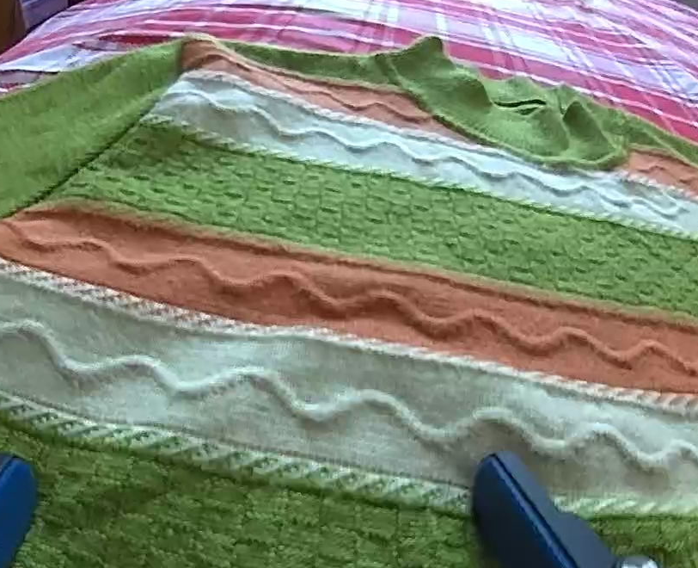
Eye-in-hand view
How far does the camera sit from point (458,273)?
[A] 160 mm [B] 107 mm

A

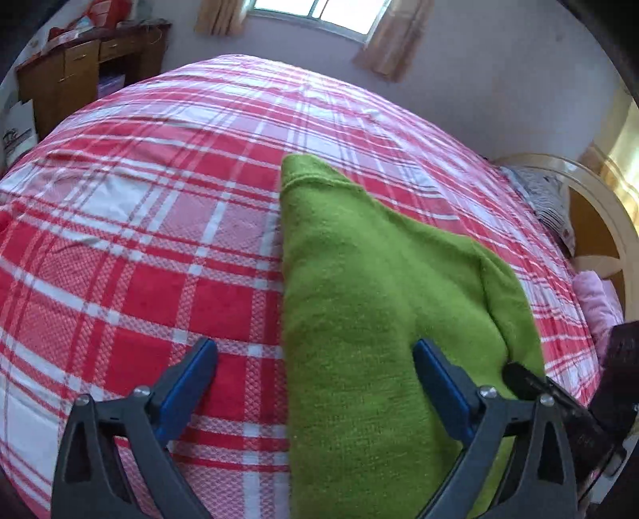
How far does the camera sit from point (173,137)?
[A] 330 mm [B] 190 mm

B

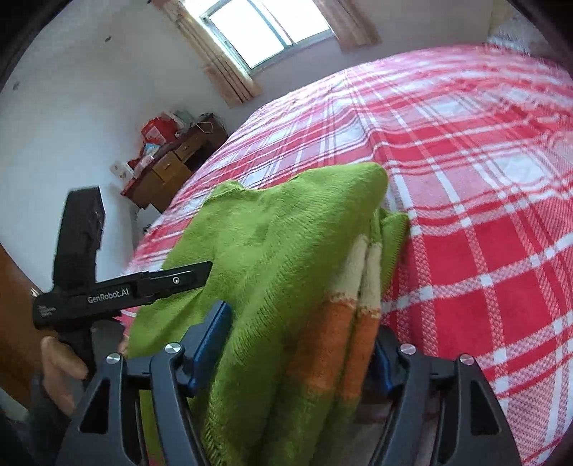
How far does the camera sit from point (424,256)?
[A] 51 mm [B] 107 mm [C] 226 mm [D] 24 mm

B

